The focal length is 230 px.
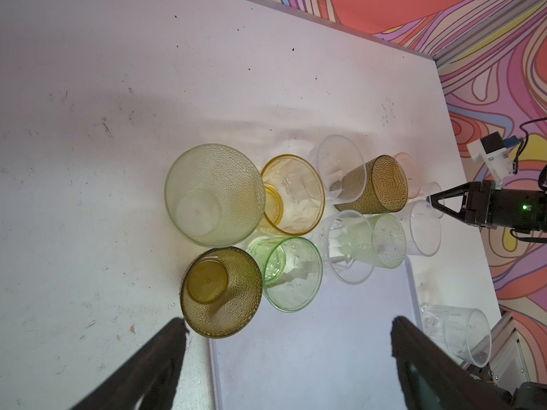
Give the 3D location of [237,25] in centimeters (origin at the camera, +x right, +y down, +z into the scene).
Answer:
(-5.4, -25.6, 35.0)

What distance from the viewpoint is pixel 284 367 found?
0.304 metres

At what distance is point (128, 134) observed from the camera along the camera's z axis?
0.867 ft

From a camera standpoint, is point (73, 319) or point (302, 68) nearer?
point (73, 319)

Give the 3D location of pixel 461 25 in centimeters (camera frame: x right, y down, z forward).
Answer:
(49.9, -44.6, 57.2)

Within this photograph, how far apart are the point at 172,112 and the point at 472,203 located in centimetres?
47.1

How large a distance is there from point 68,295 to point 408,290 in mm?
508

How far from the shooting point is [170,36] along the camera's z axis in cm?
30.2

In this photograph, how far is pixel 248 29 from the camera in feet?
1.174

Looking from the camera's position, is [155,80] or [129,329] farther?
[155,80]

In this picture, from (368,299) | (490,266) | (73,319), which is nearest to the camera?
(73,319)

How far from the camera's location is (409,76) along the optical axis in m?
0.569

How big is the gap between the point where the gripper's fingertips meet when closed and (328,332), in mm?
290

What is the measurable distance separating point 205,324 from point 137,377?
167 mm

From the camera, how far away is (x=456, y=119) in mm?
671

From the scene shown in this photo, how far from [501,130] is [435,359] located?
81.3 cm

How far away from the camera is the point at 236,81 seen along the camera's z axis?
0.335 metres

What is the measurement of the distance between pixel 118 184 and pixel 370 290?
393 mm

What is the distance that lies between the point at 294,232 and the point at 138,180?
180 mm

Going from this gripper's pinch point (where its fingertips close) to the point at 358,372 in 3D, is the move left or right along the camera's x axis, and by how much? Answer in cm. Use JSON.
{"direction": "right", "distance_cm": 12.9}

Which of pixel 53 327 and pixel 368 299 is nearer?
pixel 53 327

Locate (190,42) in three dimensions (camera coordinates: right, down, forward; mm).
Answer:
(-111, -204, 313)

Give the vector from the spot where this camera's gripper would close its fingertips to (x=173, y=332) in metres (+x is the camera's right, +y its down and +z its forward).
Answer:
(-0.043, -0.005, -0.007)

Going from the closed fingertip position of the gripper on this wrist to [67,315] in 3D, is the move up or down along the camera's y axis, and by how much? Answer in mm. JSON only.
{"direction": "down", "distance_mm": 45}

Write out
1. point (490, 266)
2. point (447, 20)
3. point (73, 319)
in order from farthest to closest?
1. point (490, 266)
2. point (447, 20)
3. point (73, 319)

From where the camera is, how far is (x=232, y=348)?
10.98 inches

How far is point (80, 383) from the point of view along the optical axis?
0.218m
